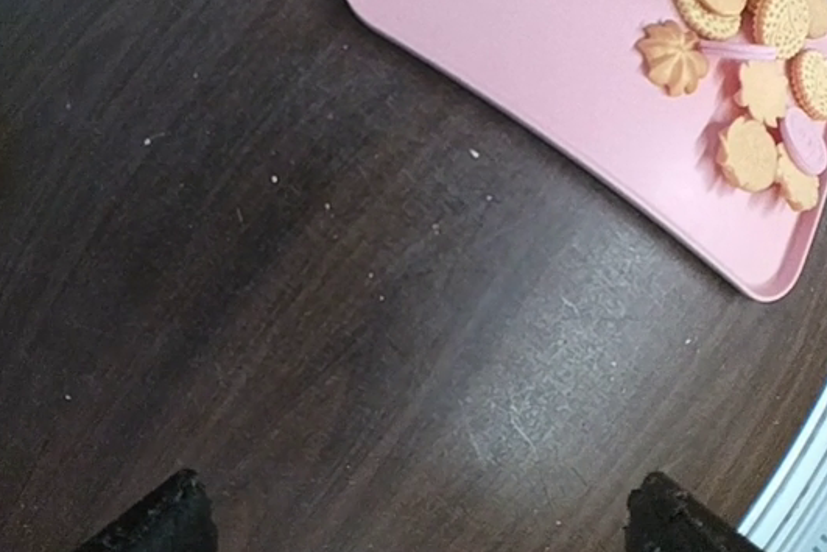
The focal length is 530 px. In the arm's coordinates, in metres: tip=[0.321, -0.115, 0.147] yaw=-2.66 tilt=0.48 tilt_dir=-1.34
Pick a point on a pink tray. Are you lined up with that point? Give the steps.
Pink tray: pixel (534, 22)
Where the gripper would land: (381, 367)
Error right in the picture ≈ 0.074 m
Error up in the picture ≈ 0.166 m
Picture right, in the arm's axes = (cos(yaw), sin(yaw)) = (cos(-2.66), sin(-2.66)) = (-0.886, -0.463)
Picture up, in the arm's axes = (-sin(yaw), cos(yaw)) = (0.463, -0.886)
Move = error right · picture right + error up · picture up = 0.074 · (-0.886, -0.463) + 0.166 · (0.463, -0.886) = (0.011, -0.181) m
Target = tip + move = (0.321, -0.115) + (0.011, -0.181) = (0.332, -0.296) m
Length of the move = √(0.011² + (-0.181)²) = 0.181 m
Lined up (within 0.02 m)? 0.181 ≥ 0.02, so no
